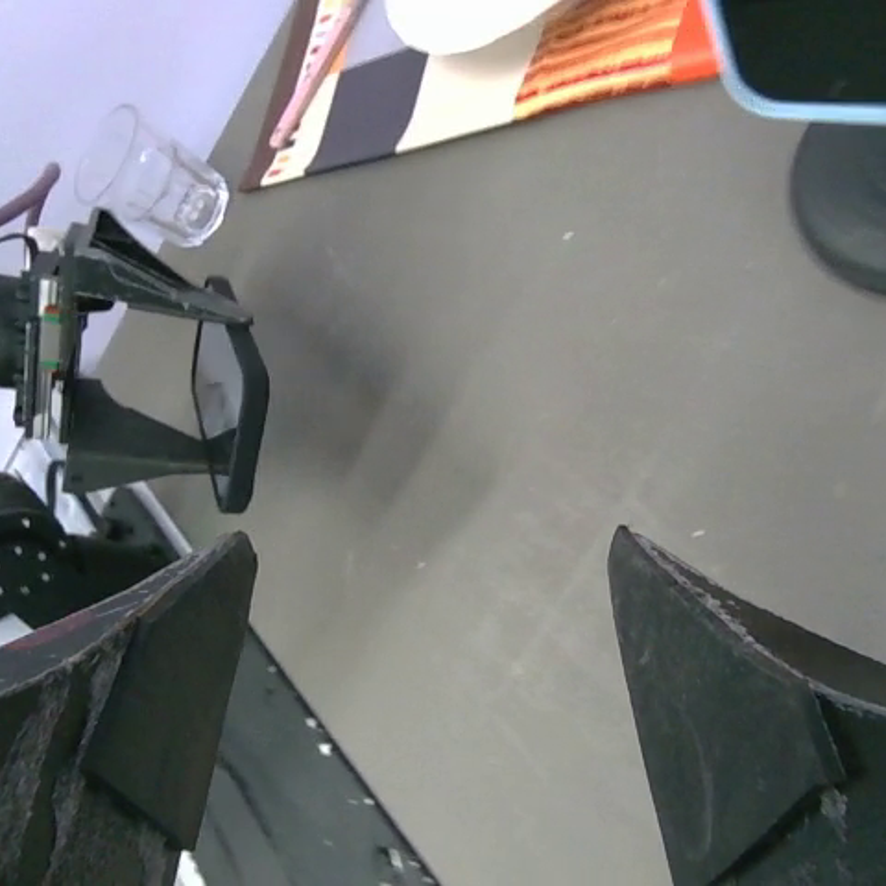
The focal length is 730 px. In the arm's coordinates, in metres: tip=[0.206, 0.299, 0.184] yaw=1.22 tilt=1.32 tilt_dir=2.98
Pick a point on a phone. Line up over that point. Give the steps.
Phone: at (879, 63)
Spot straight below the gripper: (705, 636)
Gap right in the image ≈ 0.098 m
Gap up in the image ≈ 0.108 m
Image right, in the arm's axes = (cos(yaw), sin(yaw)) = (cos(1.22), sin(1.22)) = (0.344, 0.939)
Image up, in the arm's axes = (-sin(yaw), cos(yaw)) = (-0.939, 0.344)
Move = gap right × image right + gap up × image up = 0.098 × (0.344, 0.939) + 0.108 × (-0.939, 0.344) = (-0.068, 0.129) m
Target = tip + move = (0.206, 0.299) + (-0.068, 0.129) = (0.138, 0.428) m
Length of the move = √((-0.068)² + 0.129²) = 0.146 m
Already lined up (within 0.02 m)? 0.146 ≥ 0.02, so no
